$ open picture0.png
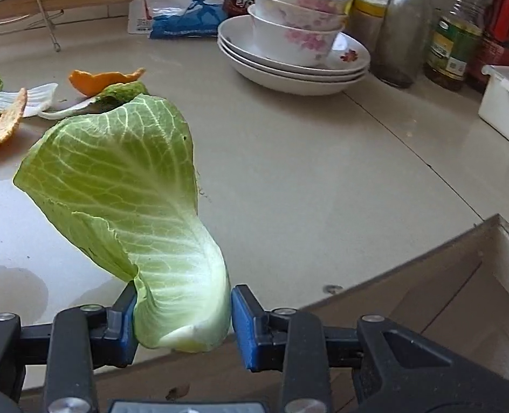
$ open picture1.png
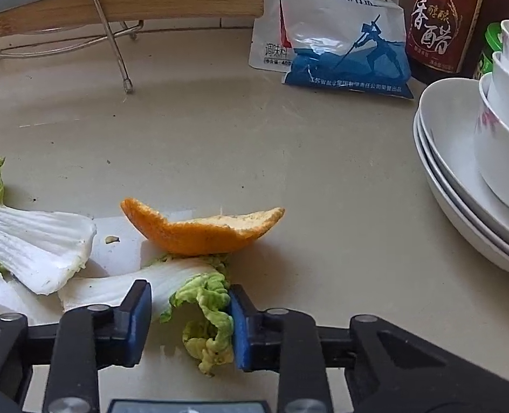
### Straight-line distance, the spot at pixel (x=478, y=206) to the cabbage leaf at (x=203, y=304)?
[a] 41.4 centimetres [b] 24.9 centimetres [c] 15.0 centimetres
c

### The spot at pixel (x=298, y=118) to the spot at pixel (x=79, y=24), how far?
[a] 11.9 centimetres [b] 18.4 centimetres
b

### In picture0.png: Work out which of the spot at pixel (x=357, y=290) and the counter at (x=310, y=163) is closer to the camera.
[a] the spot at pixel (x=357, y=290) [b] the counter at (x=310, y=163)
a

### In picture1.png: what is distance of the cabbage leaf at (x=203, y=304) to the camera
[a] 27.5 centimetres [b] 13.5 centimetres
b

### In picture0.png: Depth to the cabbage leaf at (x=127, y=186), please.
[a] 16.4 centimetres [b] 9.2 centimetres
a

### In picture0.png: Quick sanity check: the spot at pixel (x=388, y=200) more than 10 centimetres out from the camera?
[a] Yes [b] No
a

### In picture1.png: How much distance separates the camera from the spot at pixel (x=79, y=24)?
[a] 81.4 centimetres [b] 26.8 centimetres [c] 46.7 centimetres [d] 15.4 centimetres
b

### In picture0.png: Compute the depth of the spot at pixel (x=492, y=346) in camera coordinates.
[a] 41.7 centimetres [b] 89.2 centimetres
a

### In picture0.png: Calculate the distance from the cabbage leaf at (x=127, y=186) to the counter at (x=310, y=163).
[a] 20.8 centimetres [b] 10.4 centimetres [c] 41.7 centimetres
a

